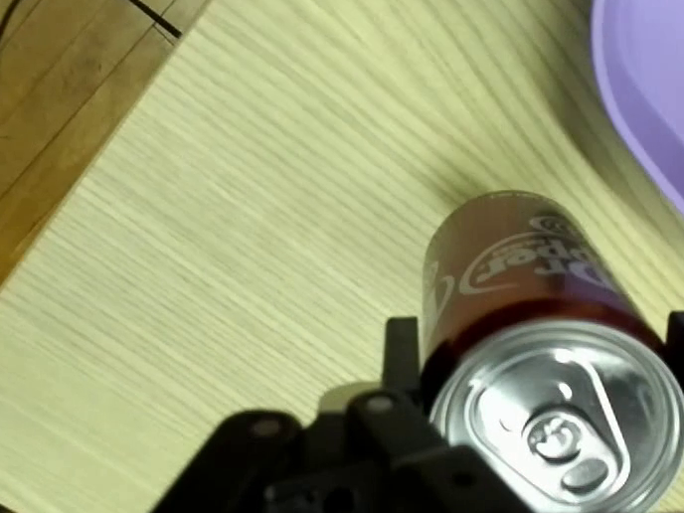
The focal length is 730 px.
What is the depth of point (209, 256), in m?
0.28
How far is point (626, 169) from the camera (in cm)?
27.2
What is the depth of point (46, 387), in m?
0.31
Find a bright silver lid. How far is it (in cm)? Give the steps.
Pixel: (562, 398)
Edge pixels: (482, 341), (667, 489)
Size in pixels = √((667 - 482)² + (489 - 341)²) = 237 px
Physical size ≈ 5.1 cm
Depth = focal length · physical size / size in pixels = 730 · 5.1 / 237 = 15.7 cm
